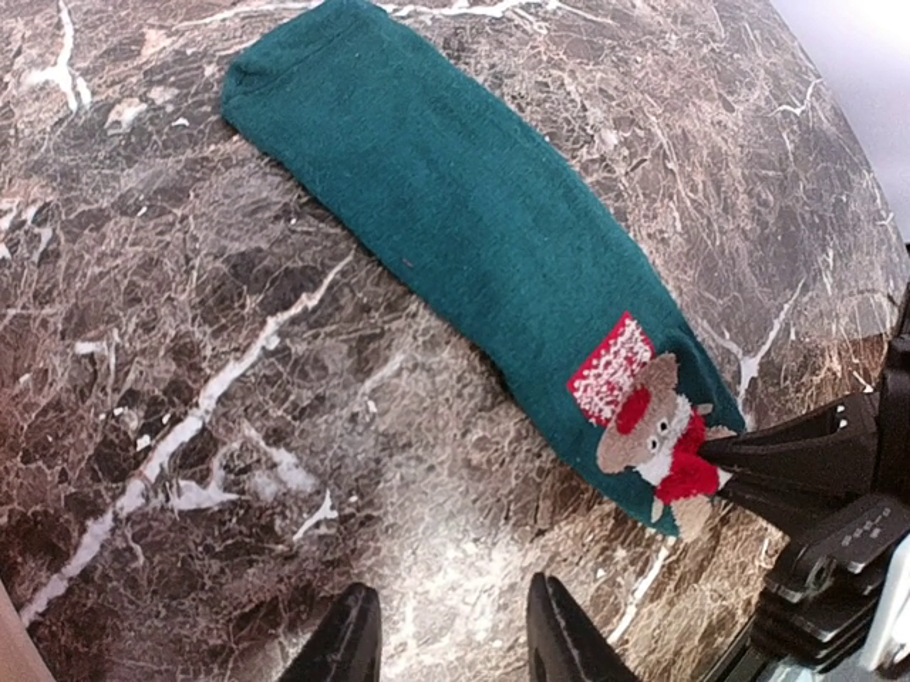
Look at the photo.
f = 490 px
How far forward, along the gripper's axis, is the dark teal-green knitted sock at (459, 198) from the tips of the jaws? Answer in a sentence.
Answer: To be level with the dark teal-green knitted sock at (459, 198), the gripper must still advance 4.1 in.
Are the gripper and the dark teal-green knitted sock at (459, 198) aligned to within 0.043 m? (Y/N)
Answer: N.
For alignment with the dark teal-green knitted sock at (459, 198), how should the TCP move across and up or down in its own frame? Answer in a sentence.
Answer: To center the dark teal-green knitted sock at (459, 198) on the tool axis, the gripper moves 0.1 in right and 2.5 in up.
